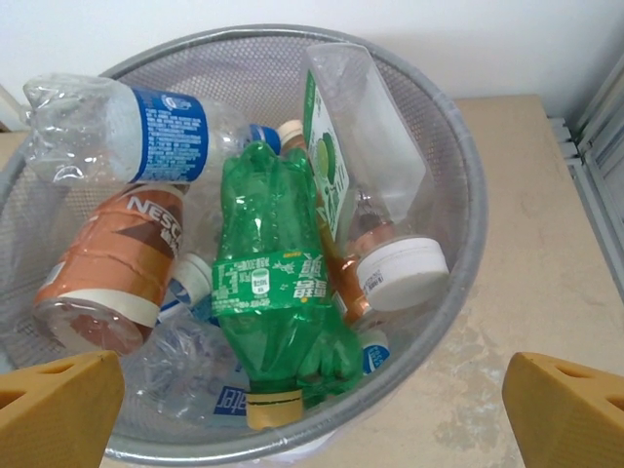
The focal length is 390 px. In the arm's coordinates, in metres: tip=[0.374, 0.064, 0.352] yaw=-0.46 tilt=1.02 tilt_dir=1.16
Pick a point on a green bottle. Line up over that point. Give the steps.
Green bottle: at (269, 272)
Where the gripper would land: (327, 403)
Offset right in the picture: about -0.030 m
Offset up in the picture: about 0.065 m
Picture right, in the arm's axes = (cos(yaw), sin(yaw)) = (cos(-0.46), sin(-0.46)) = (0.896, -0.444)
Picture up, in the arm's axes = (-sin(yaw), cos(yaw)) = (0.444, 0.896)
Move = offset right * picture right + offset up * picture up = -0.030 * (0.896, -0.444) + 0.065 * (0.444, 0.896) = (0.002, 0.072) m
New position = tip + move = (0.374, 0.064) + (0.002, 0.072) = (0.376, 0.136) m
Distance to move = sqrt(0.002^2 + 0.072^2) = 0.072 m
Lined up before the move (within 0.02 m)? 0.072 >= 0.02, so no
